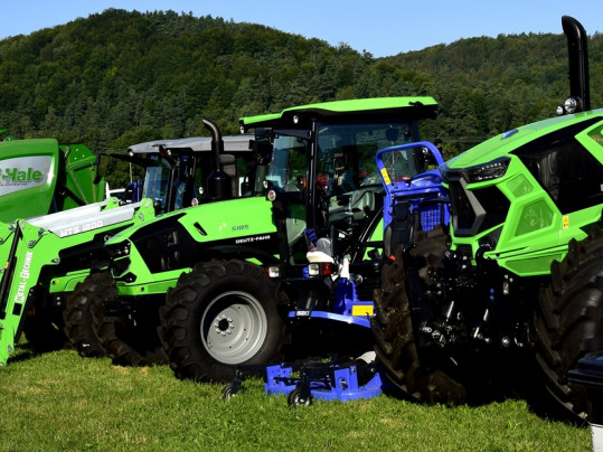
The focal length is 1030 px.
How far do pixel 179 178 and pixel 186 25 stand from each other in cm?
5662

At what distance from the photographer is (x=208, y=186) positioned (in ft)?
36.6

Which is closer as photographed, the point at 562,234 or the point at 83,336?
the point at 562,234

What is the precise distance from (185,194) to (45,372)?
8.76 ft

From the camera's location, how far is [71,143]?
52.2ft

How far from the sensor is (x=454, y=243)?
6.76 metres

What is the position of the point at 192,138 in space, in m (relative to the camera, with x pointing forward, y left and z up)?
(13.22, 1.40, 1.13)

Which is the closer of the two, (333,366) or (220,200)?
(333,366)

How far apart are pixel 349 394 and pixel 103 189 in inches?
355

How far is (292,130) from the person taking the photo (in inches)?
387

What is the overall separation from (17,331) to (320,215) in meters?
3.33

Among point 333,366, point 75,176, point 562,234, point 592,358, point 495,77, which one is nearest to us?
point 592,358

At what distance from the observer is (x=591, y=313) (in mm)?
5600

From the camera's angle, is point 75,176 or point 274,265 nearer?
point 274,265

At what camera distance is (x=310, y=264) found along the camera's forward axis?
29.9ft

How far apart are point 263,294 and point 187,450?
2.88 m

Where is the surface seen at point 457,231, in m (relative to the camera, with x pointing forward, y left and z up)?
(6.86, -1.04, -0.03)

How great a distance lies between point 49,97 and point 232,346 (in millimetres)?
41740

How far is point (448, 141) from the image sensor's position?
10.5 metres

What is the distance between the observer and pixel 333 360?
821cm

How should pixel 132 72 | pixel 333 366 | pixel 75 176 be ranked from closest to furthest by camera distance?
pixel 333 366 < pixel 75 176 < pixel 132 72

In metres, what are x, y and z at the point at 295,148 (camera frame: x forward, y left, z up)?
(9.79, 0.05, 0.74)

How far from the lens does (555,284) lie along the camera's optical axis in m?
5.75
